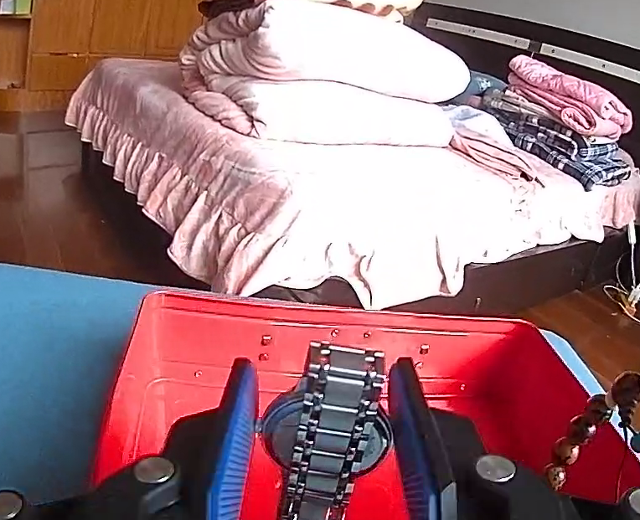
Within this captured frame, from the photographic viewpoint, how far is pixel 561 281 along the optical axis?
5.477 feet

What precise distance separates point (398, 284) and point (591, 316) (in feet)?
3.418

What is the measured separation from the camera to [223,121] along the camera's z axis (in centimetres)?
112.1

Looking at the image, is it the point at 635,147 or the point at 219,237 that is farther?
the point at 635,147

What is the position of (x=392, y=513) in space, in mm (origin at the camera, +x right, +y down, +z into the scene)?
(38, 135, 247)

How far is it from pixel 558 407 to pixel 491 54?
2.840m

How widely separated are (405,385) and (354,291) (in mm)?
896

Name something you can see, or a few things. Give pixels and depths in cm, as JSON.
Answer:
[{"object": "watch", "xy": [327, 449], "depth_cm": 10.5}]

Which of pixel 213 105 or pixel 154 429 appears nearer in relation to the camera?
pixel 154 429

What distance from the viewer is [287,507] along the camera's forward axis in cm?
10.7

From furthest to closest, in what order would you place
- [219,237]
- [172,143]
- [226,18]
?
[172,143] → [226,18] → [219,237]

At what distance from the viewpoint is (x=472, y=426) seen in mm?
91

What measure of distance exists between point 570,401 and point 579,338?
1.430 meters

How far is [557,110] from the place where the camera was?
5.123 feet

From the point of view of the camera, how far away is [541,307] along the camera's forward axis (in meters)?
1.651

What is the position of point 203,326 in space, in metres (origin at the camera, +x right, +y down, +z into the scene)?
(-0.066, 0.039, 0.289)

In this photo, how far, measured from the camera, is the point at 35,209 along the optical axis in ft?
5.553

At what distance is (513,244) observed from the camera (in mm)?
1336
